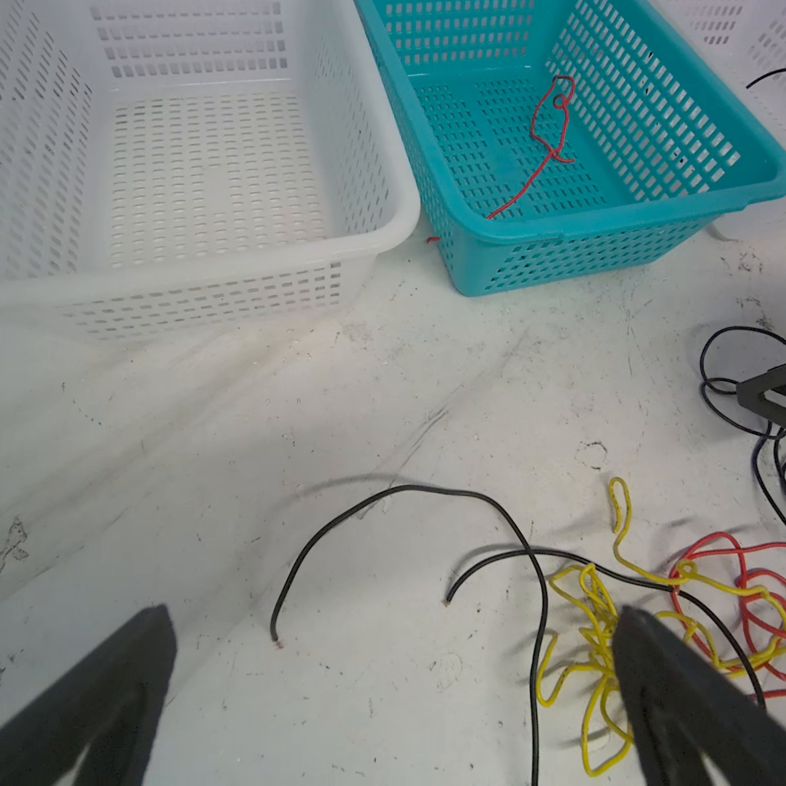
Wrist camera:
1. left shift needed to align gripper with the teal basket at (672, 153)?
No.
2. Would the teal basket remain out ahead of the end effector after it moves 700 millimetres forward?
No.
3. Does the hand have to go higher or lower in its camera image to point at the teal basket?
Up.
